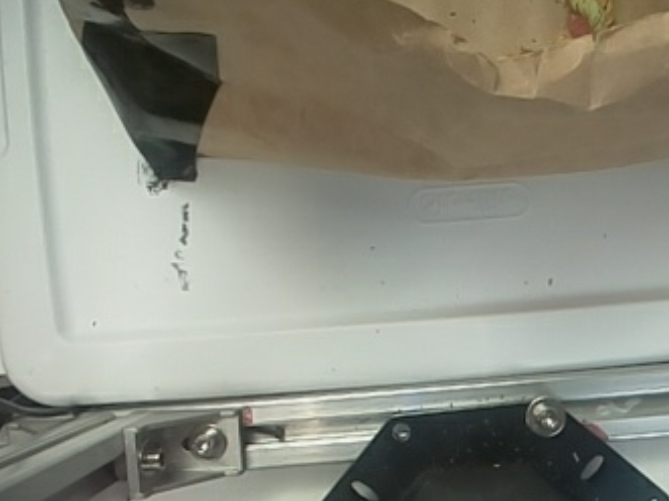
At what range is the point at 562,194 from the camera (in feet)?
0.85

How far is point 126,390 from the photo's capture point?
0.27 meters

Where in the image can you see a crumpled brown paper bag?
[397,83]

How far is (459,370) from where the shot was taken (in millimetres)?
256

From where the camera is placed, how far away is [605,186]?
25.8cm

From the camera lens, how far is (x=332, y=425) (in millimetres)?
266

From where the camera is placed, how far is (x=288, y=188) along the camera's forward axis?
276 mm

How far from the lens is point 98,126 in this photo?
0.948 feet

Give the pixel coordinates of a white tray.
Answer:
(459, 277)

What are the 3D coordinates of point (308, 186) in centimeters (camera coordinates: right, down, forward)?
(-1.1, -2.6, 27.5)

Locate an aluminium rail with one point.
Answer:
(639, 407)

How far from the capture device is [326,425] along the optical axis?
0.27 metres
